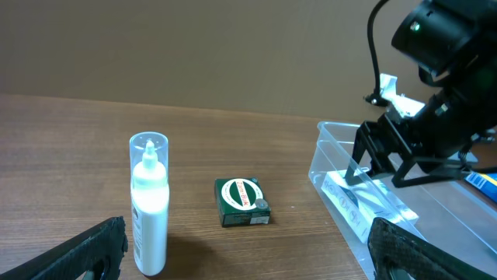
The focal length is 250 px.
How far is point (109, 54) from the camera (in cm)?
51.0
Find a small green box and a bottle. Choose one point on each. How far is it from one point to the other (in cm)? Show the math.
Small green box: at (244, 208), depth ~ 31.4 cm
Bottle: at (149, 145), depth ~ 20.0 cm
Gap across the image ~ 10.9 cm
Depth gap = 31.4 - 20.0 = 11.4 cm
Straight-line distance = sqrt(gap across the image**2 + depth gap**2) = sqrt(10.9**2 + 11.4**2) = 15.8 cm
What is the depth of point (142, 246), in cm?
21.9
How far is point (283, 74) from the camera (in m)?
0.600
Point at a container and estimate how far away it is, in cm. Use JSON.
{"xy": [456, 224], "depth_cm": 31.2}
